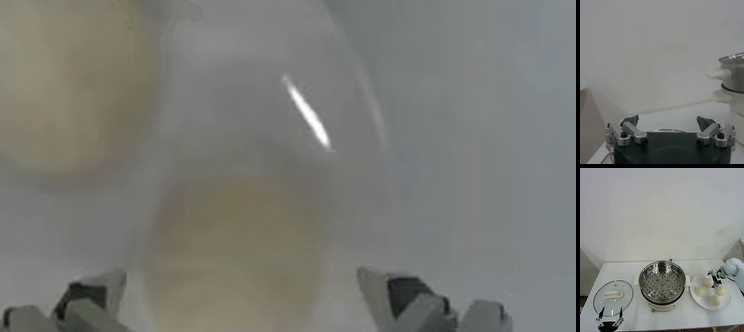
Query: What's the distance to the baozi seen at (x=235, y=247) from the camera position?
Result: About 26.8 cm from the camera.
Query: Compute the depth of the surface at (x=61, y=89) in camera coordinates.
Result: 23.3 cm, roughly.
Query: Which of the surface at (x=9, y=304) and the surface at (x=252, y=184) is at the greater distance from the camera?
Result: The surface at (x=252, y=184).
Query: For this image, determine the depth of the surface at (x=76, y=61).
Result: Roughly 23.4 cm.
